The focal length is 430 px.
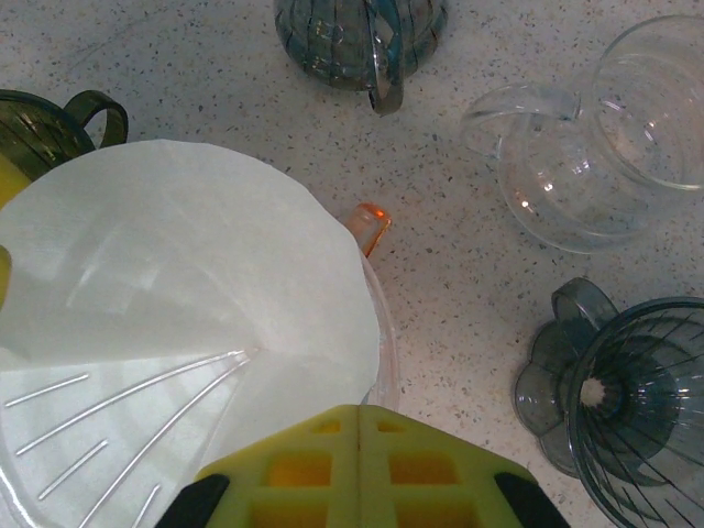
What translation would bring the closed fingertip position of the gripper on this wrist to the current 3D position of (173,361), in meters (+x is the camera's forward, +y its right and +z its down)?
(0.035, -0.055, -0.007)

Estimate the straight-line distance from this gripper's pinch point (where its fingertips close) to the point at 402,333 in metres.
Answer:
0.174

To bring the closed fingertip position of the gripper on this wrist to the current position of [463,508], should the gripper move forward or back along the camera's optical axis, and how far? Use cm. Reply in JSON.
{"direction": "back", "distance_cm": 3.5}

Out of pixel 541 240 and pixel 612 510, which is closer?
pixel 612 510

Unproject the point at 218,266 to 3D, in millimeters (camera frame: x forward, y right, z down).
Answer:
(117, -37, 0)

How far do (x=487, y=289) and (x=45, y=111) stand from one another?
0.253 metres

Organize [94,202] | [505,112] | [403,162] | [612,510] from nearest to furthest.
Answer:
[94,202]
[612,510]
[505,112]
[403,162]

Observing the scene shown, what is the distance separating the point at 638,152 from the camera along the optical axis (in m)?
0.275

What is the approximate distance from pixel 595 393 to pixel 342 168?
208 millimetres

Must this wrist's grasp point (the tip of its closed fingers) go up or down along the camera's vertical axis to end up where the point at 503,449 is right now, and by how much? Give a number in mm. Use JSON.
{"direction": "down", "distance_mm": 73}

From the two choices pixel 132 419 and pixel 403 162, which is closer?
pixel 132 419

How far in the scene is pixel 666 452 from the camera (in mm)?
216

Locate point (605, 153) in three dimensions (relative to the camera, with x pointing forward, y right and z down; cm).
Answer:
(19.1, 11.3, -5.2)

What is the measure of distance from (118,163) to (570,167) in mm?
212

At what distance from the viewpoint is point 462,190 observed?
0.274 metres

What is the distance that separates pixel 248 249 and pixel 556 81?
0.262 meters

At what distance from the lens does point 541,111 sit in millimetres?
200

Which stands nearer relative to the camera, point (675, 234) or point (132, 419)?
point (132, 419)

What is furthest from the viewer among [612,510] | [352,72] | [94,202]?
[352,72]

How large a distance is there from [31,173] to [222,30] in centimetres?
15.1

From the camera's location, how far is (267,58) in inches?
11.32

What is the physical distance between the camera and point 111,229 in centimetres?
10.9

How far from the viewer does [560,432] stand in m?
0.243

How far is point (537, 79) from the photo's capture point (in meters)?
0.282

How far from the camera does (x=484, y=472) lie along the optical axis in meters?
0.063

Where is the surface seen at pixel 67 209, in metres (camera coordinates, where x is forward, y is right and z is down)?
(0.104, -0.070, -0.014)
